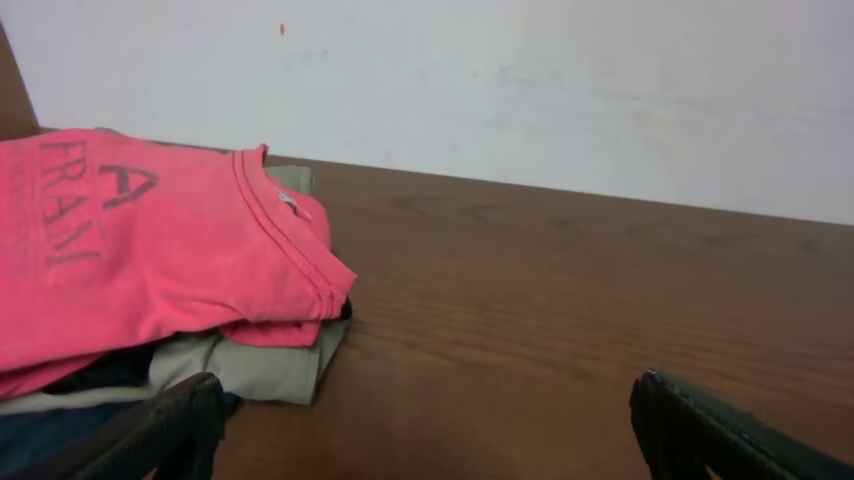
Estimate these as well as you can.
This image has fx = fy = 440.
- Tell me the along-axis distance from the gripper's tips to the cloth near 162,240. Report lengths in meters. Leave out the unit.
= 0.143
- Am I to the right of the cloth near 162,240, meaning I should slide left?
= yep
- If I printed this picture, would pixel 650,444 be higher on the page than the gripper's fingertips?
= nope
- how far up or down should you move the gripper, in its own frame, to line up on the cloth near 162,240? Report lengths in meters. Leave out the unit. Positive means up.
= -0.032
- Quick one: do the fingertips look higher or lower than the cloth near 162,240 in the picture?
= lower
